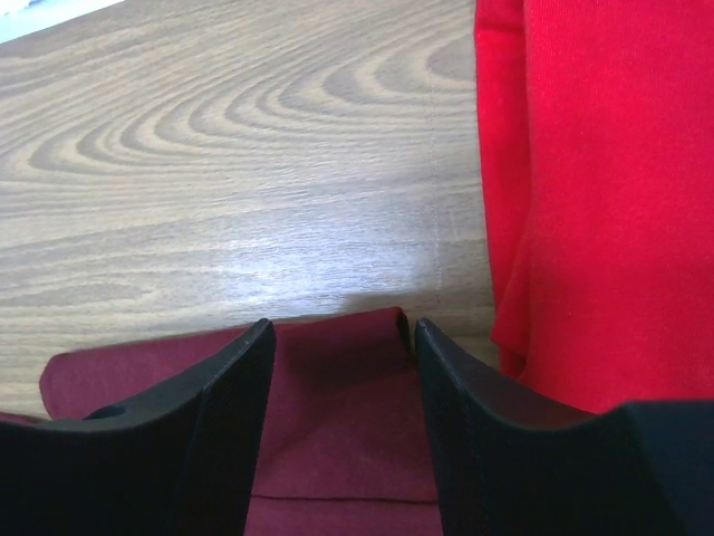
The spot at x=85, y=386 from the bright red t-shirt at pixel x=601, y=201, distance?
Answer:
It's about 232 mm.
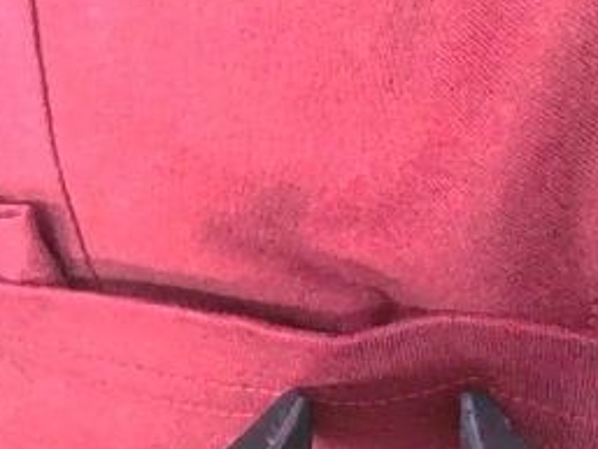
The spot at x=33, y=394 from the cloth at pixel x=436, y=77, distance?
Answer:
It's about 110 mm.
